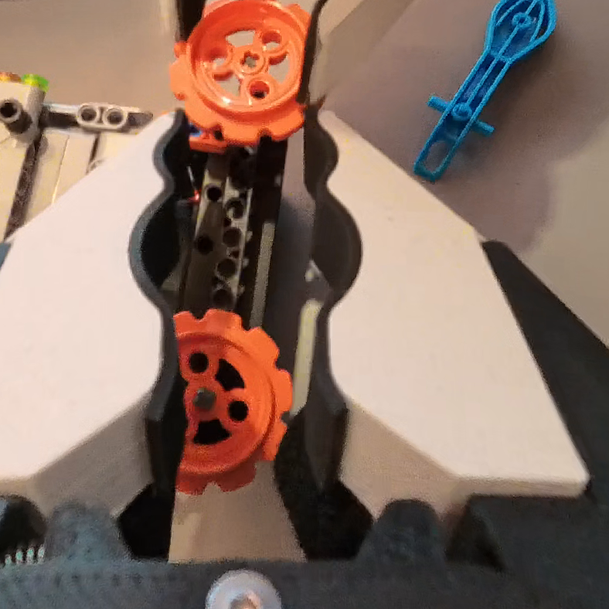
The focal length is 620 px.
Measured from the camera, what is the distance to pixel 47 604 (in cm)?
5.4

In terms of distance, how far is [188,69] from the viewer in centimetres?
13.5

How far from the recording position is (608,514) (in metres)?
0.068

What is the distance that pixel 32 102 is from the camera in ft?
0.530

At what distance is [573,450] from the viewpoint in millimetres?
72

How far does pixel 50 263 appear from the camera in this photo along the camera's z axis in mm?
87

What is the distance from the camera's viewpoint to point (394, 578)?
58 millimetres
